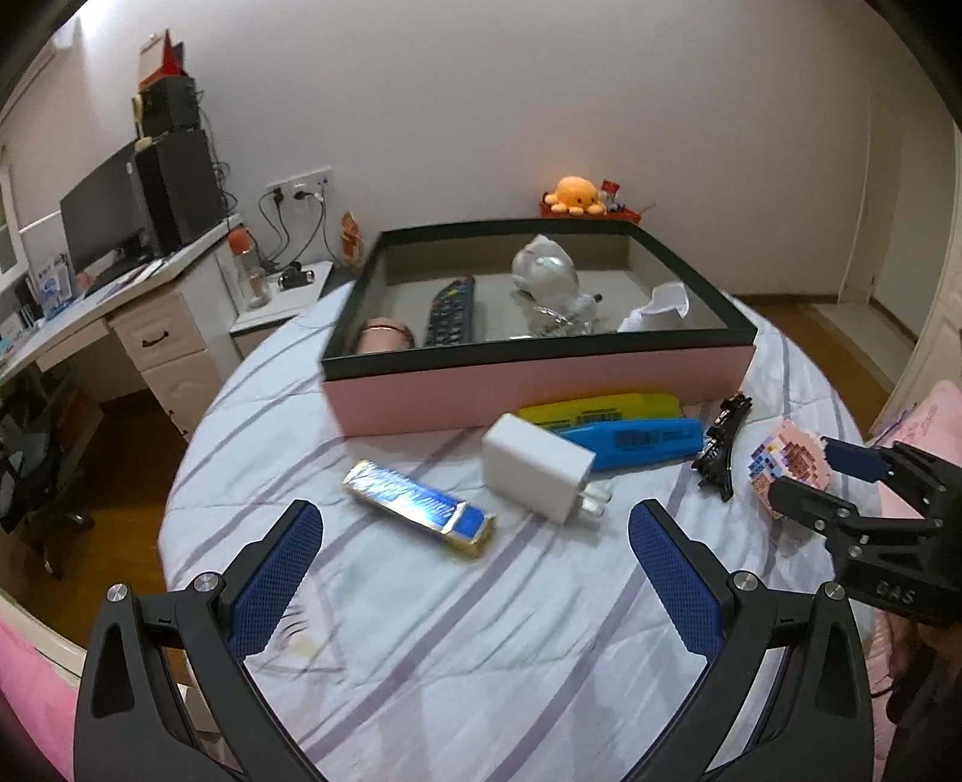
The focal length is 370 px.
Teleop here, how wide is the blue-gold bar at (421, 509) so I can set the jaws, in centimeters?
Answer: It's about 1.9 centimeters across.
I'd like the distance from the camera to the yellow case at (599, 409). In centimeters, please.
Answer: I'd say 20.5 centimeters.
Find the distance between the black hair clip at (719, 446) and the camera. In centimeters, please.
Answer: 18.0 centimeters or so.
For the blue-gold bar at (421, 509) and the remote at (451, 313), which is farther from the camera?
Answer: The remote is further away.
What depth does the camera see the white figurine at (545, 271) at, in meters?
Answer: Looks like 0.286 meters.
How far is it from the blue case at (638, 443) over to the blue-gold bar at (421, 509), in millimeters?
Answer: My estimate is 120 millimeters.
